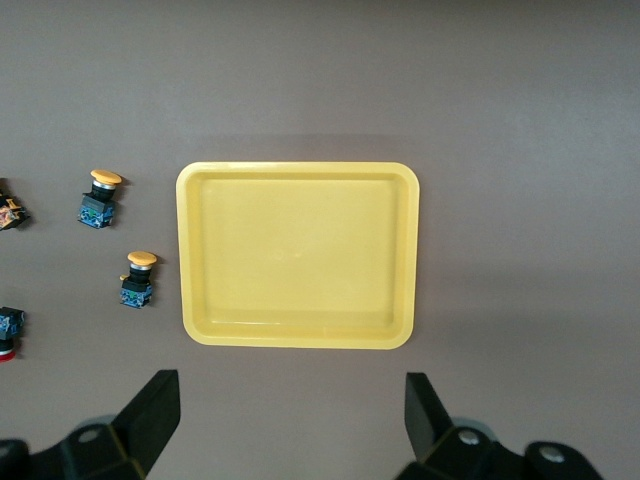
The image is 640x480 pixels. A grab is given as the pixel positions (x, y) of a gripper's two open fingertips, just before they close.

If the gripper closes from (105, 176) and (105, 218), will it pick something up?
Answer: No

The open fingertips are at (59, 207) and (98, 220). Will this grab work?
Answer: No

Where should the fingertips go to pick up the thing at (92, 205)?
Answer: [[87, 190], [122, 206]]

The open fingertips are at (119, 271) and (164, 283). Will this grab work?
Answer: Yes

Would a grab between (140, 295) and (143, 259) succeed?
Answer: No

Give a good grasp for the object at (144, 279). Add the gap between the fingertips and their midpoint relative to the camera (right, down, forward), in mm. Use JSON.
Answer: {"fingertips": [[124, 272], [160, 283]], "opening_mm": 57, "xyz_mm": [-271, 54, 579]}

